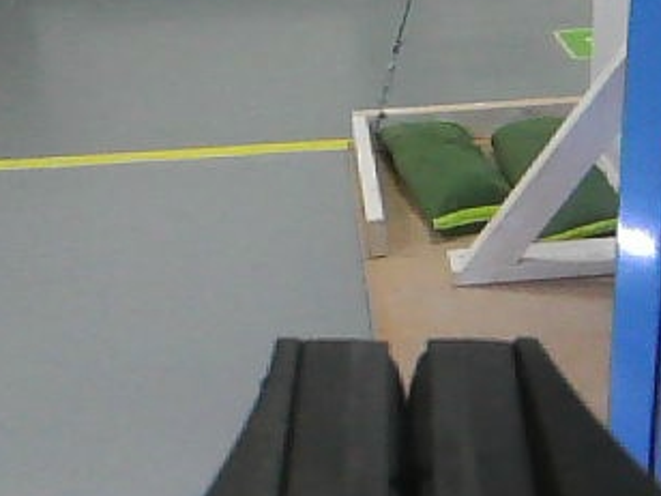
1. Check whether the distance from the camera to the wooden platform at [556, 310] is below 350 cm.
yep
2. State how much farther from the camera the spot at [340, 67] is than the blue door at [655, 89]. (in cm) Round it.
In this image, the spot at [340, 67] is behind the blue door at [655, 89] by roughly 208 cm.
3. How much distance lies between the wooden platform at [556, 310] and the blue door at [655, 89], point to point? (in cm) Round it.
A straight line from the wooden platform at [556, 310] to the blue door at [655, 89] would be 96 cm long.
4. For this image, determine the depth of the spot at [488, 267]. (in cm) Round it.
Seen from the camera, the spot at [488, 267] lies at a depth of 184 cm.
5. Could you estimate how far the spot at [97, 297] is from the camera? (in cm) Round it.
Measured from the camera, the spot at [97, 297] is 195 cm away.
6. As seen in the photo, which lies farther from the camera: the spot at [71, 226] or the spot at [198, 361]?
Between the spot at [198, 361] and the spot at [71, 226], the one that lies farther from the camera is the spot at [71, 226].
